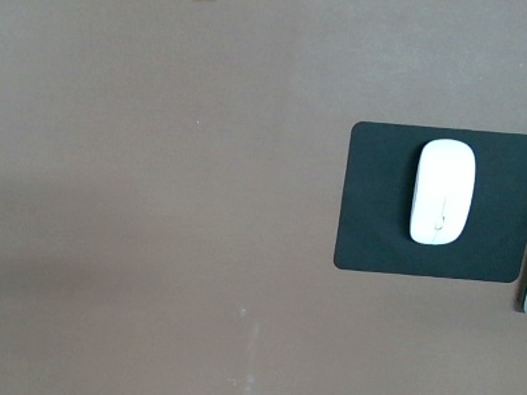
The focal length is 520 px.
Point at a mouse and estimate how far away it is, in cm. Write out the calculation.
Pixel: (444, 180)
Edge pixels: (436, 244), (451, 140)
Size in the image = √((451 - 436)² + (244 - 140)²) = 105 px
Actual size ≈ 11.0 cm
Distance from the camera = focal length · actual size / size in the image = 520 · 11.0 / 105 = 54.5 cm
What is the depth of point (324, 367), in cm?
60.7
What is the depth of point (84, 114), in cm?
54.9
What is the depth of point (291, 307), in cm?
59.1
